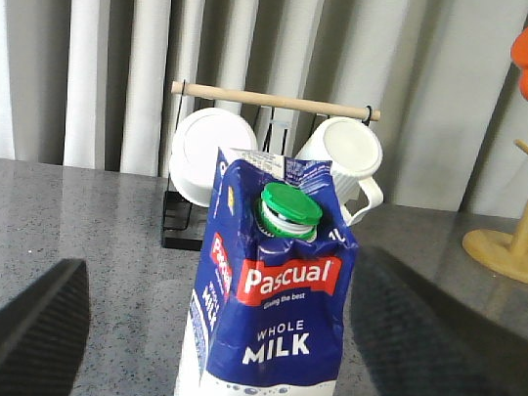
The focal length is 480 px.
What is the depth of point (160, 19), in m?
0.634
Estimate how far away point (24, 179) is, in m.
0.641
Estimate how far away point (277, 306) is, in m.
0.218
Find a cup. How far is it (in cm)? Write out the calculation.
Location: (341, 141)
Endpoints: (320, 125), (380, 204)
Span in pixels = sqrt((380 - 320)^2 + (204 - 125)^2) = 99 px
True span: about 10.0 cm
Distance from the camera = focal length * true span / span in pixels = 480 * 10.0 / 99 = 48.5 cm
